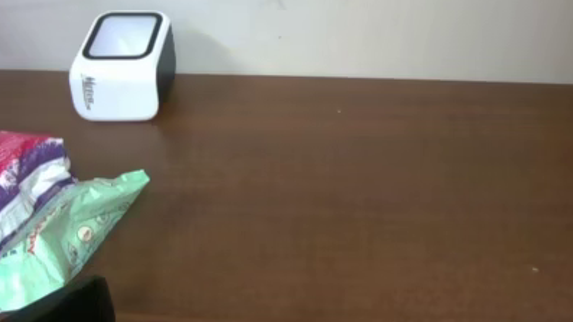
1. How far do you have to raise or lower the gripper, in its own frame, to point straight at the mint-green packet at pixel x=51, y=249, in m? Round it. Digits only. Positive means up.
-0.12
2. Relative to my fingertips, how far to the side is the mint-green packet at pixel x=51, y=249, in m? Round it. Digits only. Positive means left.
0.19
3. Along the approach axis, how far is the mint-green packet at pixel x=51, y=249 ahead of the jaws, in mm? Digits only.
163
